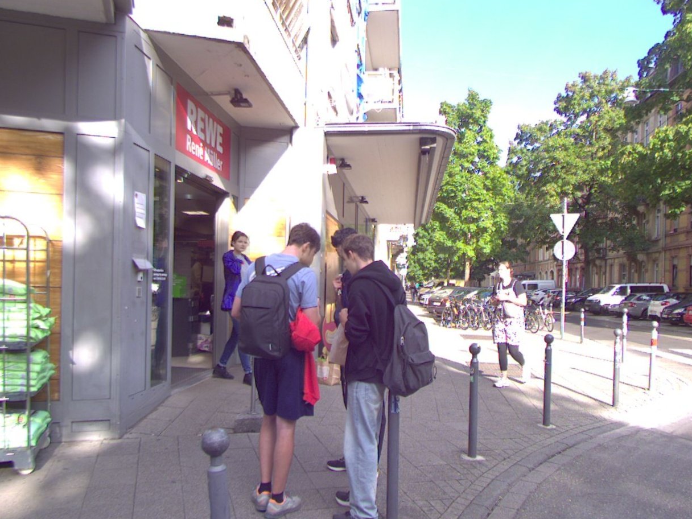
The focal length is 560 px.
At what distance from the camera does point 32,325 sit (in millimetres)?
3847

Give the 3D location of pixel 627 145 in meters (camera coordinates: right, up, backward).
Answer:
(11.04, 4.27, -22.54)

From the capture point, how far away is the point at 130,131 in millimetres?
4871

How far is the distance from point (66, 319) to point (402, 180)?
8.87m

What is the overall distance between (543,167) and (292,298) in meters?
42.3

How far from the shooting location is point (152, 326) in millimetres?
5222

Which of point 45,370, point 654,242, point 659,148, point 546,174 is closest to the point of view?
point 45,370

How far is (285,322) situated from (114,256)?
2.20m

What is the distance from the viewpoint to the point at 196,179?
22.3 feet

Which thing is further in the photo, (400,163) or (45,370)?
(400,163)

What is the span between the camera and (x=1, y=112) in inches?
177

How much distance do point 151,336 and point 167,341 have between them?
46 centimetres

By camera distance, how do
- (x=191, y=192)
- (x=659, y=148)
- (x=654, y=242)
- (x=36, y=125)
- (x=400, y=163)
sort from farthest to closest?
(x=654, y=242)
(x=659, y=148)
(x=400, y=163)
(x=191, y=192)
(x=36, y=125)

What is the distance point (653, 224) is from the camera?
44.2 meters

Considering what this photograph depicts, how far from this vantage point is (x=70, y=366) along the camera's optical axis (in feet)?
15.1

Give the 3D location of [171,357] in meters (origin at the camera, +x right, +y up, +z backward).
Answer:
(-1.77, -0.96, -5.66)

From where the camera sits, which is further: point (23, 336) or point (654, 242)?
point (654, 242)

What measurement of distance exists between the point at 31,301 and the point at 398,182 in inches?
369

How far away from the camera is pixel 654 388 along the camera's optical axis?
7.96m

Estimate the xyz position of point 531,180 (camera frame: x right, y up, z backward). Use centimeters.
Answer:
(1385, 564, -4267)

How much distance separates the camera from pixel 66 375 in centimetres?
459

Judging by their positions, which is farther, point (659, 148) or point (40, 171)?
point (659, 148)

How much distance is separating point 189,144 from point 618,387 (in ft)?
21.4
